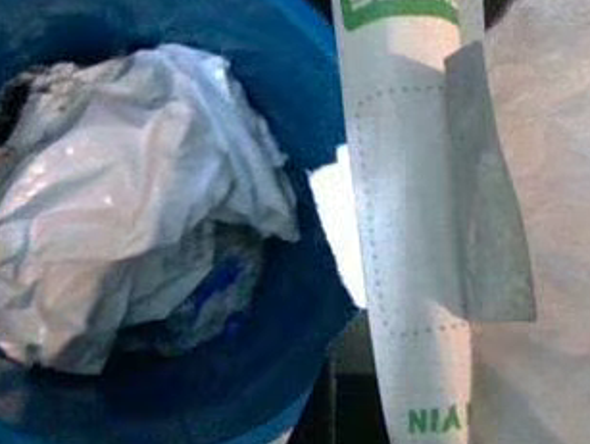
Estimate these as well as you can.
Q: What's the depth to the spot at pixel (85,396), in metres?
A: ~0.542 m
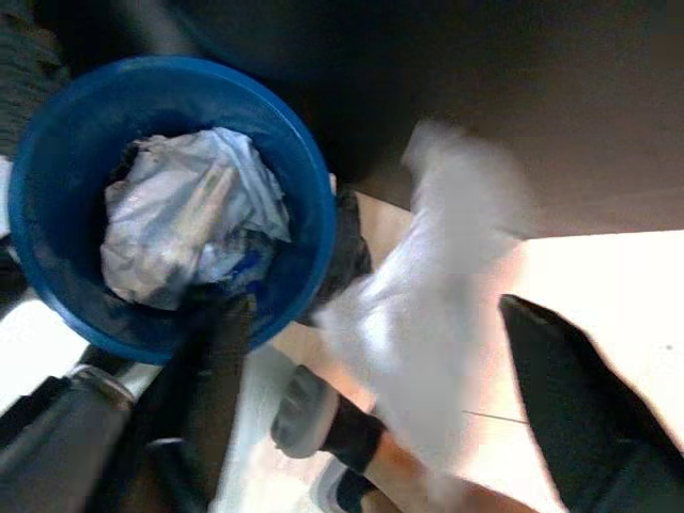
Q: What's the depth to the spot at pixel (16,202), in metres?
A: ~0.392 m
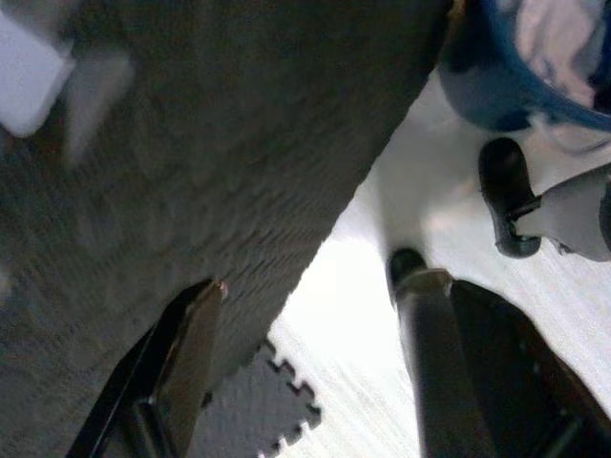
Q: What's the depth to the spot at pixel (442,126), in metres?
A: ~0.598 m
